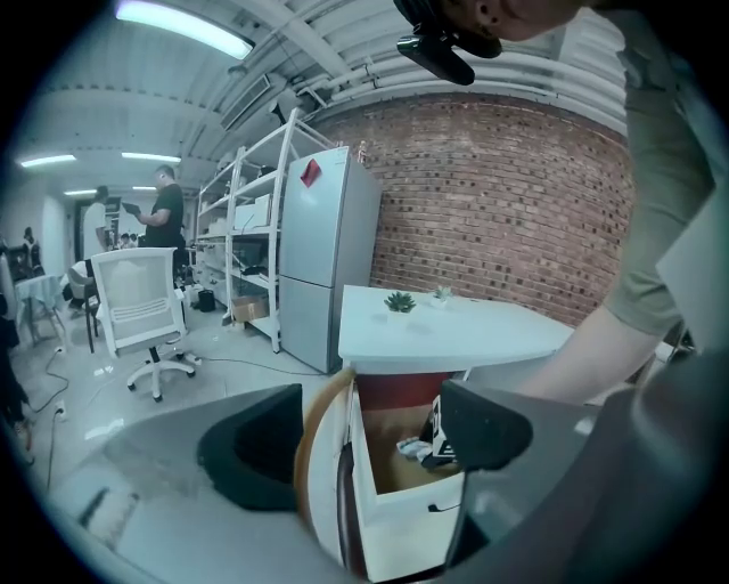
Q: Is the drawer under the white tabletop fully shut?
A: No, the drawer is open.
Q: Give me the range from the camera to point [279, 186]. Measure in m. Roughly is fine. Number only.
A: 1.1
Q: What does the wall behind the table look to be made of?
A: It looks like it's made of brick.
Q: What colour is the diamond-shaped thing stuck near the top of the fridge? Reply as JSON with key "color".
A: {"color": "red"}
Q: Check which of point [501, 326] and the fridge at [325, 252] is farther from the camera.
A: fridge at [325, 252]
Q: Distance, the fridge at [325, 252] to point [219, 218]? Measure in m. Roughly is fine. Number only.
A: 2.2
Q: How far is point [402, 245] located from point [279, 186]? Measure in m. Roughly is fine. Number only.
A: 1.1
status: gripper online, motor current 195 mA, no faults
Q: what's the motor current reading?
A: 195 mA
